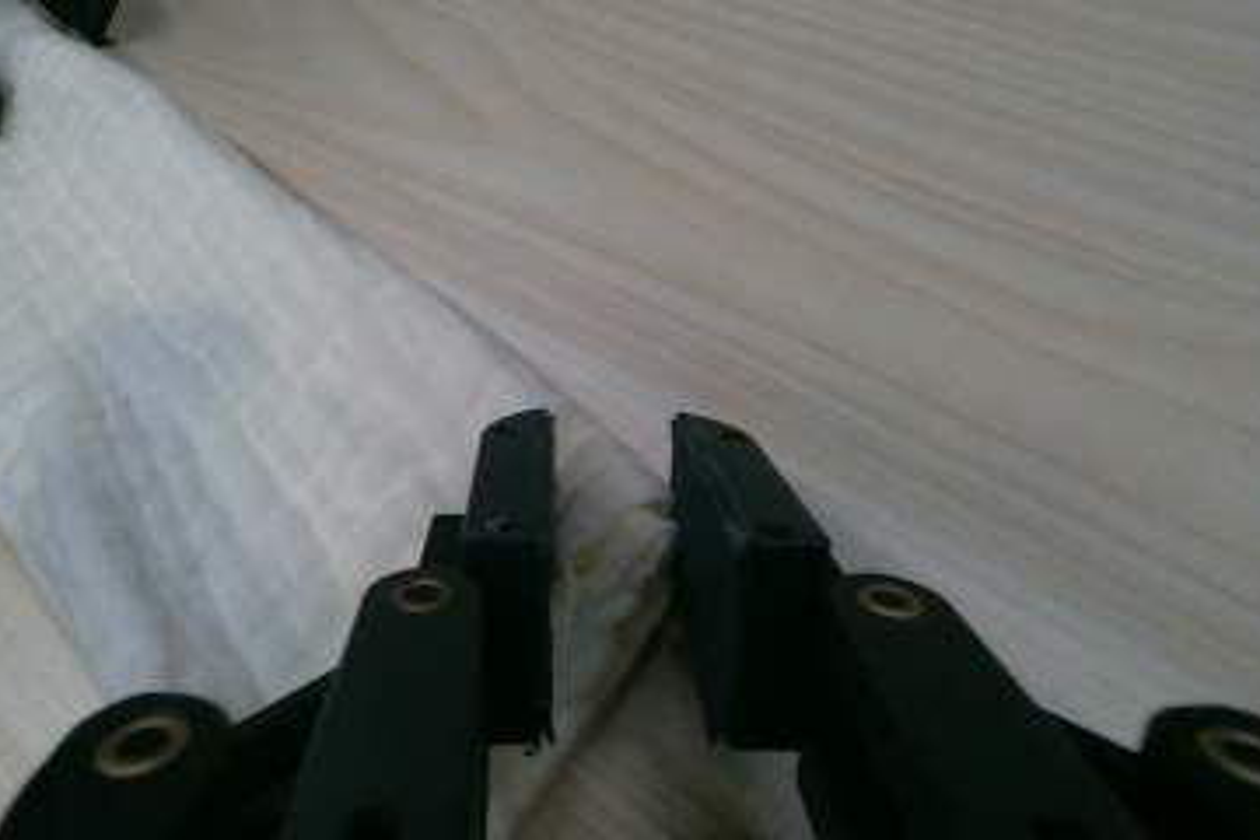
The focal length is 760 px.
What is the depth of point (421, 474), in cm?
9.6
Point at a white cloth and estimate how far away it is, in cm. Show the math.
Location: (208, 393)
Edge pixels: (47, 592), (318, 219)
Apparent span = √((318 − 47)² + (592 − 219)²) = 461 px
Physical span ≈ 7.1 cm
Depth = focal length × physical span / apparent span = 760 × 7.1 / 461 = 11.7 cm
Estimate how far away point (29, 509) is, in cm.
10.1
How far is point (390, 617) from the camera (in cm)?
6.4
